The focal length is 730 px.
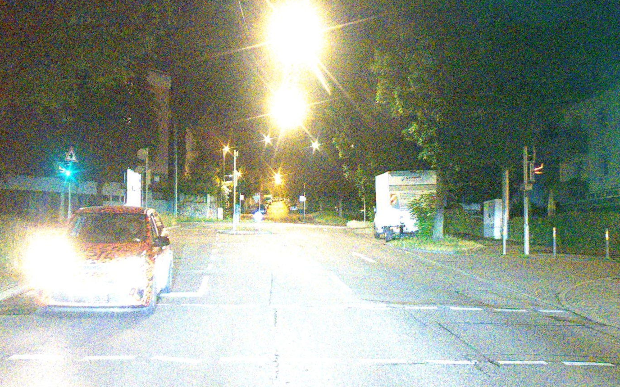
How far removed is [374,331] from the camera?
906cm

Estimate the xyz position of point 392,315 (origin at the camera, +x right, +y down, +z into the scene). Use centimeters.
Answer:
(119, 169, 1051)

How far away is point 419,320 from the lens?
10.1 metres

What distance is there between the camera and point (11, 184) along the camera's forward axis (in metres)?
55.1

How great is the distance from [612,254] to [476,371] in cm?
1855

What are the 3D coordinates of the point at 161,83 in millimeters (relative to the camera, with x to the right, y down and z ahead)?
(-14745, -10437, 72396)

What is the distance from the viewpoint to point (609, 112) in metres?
41.7

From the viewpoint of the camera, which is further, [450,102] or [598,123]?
[598,123]

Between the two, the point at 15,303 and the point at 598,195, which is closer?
the point at 15,303

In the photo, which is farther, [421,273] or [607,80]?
[607,80]

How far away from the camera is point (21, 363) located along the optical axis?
699 centimetres

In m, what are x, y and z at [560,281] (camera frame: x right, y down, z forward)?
(5.25, 1.75, 15.34)

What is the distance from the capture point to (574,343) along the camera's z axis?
8565 millimetres

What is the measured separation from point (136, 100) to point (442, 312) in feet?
140

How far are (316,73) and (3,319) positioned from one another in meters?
37.0

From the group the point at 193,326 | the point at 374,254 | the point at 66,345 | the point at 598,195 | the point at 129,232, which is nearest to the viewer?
the point at 66,345

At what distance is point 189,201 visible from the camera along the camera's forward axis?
2779 inches

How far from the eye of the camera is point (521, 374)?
6861 millimetres

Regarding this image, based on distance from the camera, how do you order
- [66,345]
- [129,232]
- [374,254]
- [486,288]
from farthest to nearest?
[374,254]
[486,288]
[129,232]
[66,345]

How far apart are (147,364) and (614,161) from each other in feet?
128

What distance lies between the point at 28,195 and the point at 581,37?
47.4m

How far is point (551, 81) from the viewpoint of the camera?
89.3 ft

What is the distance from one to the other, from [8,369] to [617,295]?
10.2 meters
